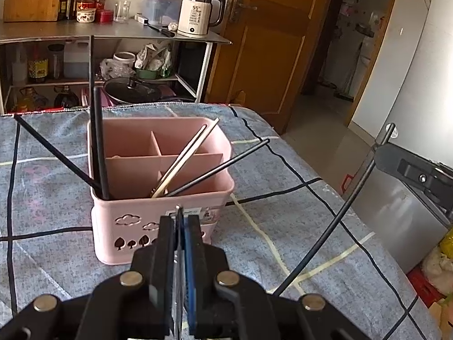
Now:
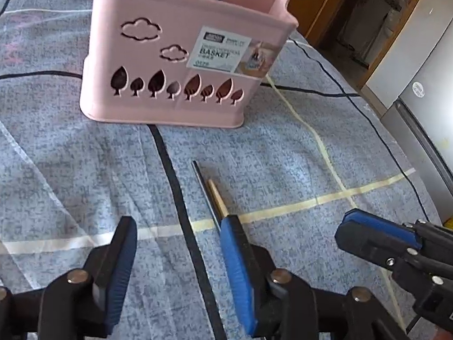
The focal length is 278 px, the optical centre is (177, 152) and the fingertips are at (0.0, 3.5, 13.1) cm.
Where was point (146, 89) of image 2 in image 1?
[138, 244]
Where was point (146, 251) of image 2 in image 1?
out of view
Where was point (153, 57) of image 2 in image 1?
[139, 230]
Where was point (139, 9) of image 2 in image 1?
[124, 211]
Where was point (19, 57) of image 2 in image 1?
[43, 216]
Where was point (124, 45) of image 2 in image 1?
[119, 228]
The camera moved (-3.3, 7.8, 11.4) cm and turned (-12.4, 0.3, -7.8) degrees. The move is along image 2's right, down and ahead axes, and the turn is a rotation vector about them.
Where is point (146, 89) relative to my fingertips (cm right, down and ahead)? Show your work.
Same point in image 1: (138, 244)
Lens distortion: too large to triangulate
Estimated depth ≈ 20.3 cm
Right of the camera = (x - centre x) × depth / focal length = (146 - 177) × 20.3 / 278 = -2.3 cm
Down from the camera = (y - centre y) × depth / focal length = (89 - 152) × 20.3 / 278 = -4.6 cm
Offset = (right, down, depth) - fingertips = (-2.3, -4.6, 20.3) - (0.0, 3.5, 13.1) = (-2.3, -8.1, 7.2) cm
Would the fingertips close on that exact spot? no
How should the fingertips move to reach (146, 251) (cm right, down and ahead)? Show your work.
Same point in image 1: out of view, so can't triangulate
Estimated depth ≈ 15.3 cm
Right of the camera ≈ -1.8 cm
Down from the camera ≈ 5.8 cm
Offset = (right, down, depth) - fingertips = (-1.8, 5.8, 15.3) - (0.0, 3.5, 13.1) = (-1.8, 2.3, 2.2) cm
Would the fingertips close on that exact spot? no
